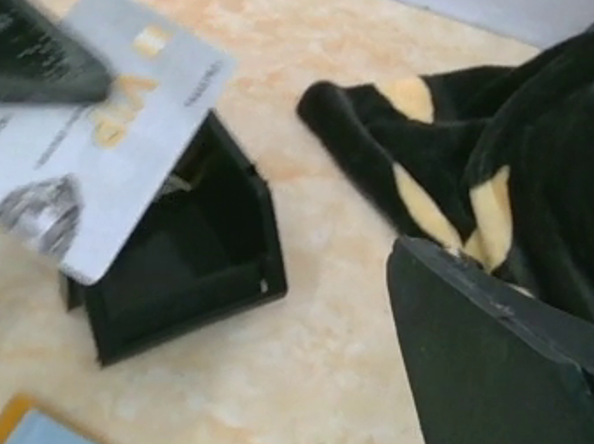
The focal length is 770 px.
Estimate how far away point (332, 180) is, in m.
0.551
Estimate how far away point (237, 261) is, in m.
0.484
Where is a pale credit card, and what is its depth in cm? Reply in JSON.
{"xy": [59, 168], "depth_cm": 21.8}
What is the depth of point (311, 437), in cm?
42.3
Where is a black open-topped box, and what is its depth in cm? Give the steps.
Pixel: (210, 208)
Endpoints: (69, 310), (269, 191)
Apparent span = √((269 - 69)² + (310 - 191)²) = 233 px
Actual span ≈ 14.2 cm
Distance = focal length · actual span / apparent span = 770 · 14.2 / 233 = 46.9 cm
